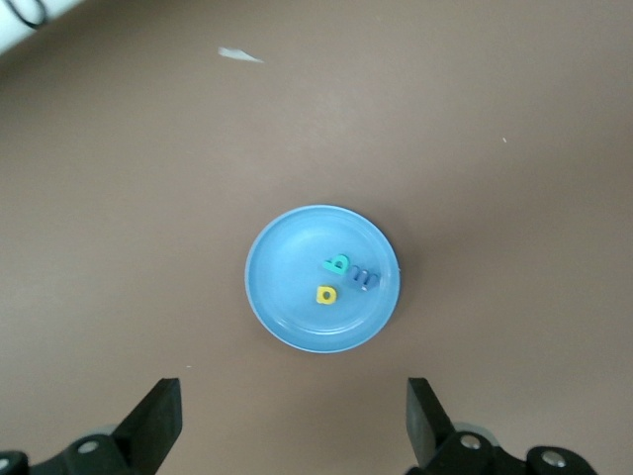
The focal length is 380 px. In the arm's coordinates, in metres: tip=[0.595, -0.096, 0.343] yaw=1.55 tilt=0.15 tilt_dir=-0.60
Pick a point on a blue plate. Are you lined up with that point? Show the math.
Blue plate: at (287, 272)
Where the gripper would land: (332, 234)
Offset right in the picture ≈ -0.061 m
Offset up in the picture ≈ -0.051 m
Picture right, in the arm's axes = (cos(yaw), sin(yaw)) = (cos(1.55), sin(1.55)) = (0.021, 1.000)
Picture up, in the arm's axes = (-sin(yaw), cos(yaw)) = (-1.000, 0.021)
Move = offset right × picture right + offset up × picture up = -0.061 × (0.021, 1.000) + (-0.051) × (-1.000, 0.021) = (0.050, -0.062) m
Goal = tip + move = (0.595, -0.096) + (0.050, -0.062) = (0.645, -0.158) m
Length of the move = √(0.050² + (-0.062)²) = 0.080 m
Lined up (within 0.02 m)? 0.080 ≥ 0.02, so no
